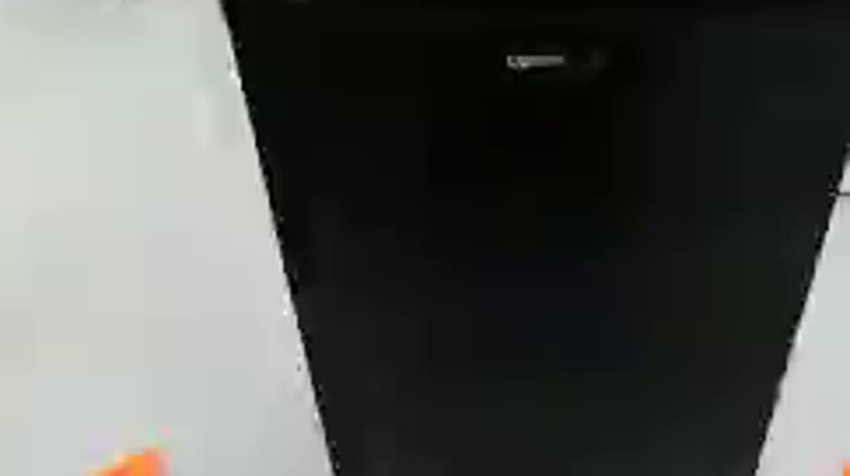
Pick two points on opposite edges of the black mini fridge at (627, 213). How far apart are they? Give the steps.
Physical span ~ 45.2 cm
Opposite edges: (274, 213), (830, 213)
Span in the image = 830 - 274 = 556 px
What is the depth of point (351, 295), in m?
0.741
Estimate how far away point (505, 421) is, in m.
0.843
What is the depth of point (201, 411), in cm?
130.8
